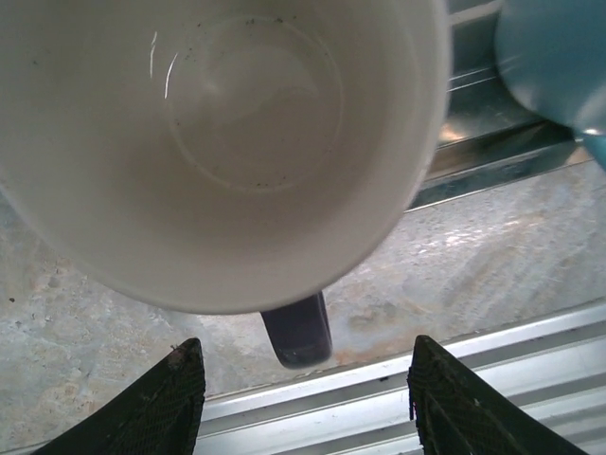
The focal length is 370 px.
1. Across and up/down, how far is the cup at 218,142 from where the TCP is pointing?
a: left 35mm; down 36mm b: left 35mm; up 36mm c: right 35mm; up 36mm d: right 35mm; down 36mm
b
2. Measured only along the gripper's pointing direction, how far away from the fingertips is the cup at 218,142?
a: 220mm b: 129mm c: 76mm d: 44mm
c
